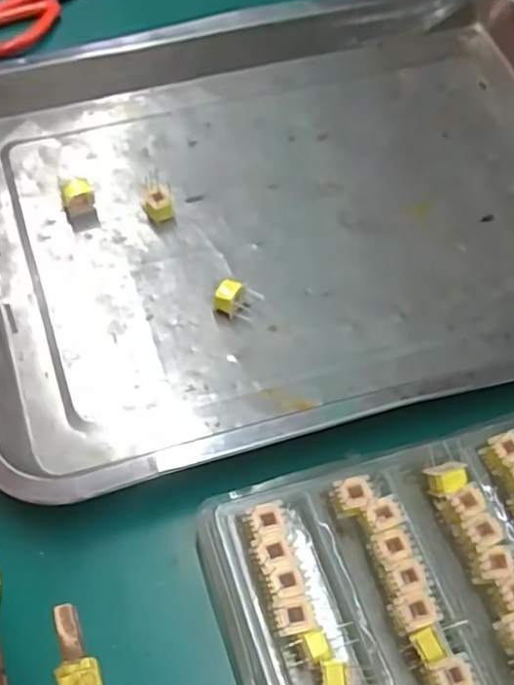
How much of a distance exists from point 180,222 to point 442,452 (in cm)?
19.7

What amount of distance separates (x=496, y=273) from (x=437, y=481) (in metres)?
0.15

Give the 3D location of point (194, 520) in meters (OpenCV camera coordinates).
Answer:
(-0.027, 0.078, 0.267)

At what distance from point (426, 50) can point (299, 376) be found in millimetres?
265

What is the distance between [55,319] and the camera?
334 mm

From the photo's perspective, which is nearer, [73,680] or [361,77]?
[73,680]

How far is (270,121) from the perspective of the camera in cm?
43.2

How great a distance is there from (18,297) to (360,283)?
0.593 feet

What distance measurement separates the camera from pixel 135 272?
14.21 inches

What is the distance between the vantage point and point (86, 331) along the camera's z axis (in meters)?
0.33

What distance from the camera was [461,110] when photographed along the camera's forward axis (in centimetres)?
44.8

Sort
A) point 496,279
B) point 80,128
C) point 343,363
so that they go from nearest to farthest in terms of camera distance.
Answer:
1. point 343,363
2. point 496,279
3. point 80,128

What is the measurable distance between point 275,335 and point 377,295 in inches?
2.42

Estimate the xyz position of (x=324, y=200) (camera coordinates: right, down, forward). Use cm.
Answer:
(3.9, -7.6, 40.3)

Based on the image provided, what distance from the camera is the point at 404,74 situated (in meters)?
0.46

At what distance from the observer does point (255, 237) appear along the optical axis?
382 mm

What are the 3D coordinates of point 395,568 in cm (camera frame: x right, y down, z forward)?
(5.6, 9.1, 24.3)

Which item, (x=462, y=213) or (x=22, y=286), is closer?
(x=22, y=286)

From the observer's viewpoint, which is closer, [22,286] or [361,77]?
[22,286]

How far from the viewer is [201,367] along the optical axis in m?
0.32

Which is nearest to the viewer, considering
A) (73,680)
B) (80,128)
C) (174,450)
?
(73,680)

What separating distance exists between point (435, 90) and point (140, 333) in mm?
256

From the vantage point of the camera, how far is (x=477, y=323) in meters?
0.35
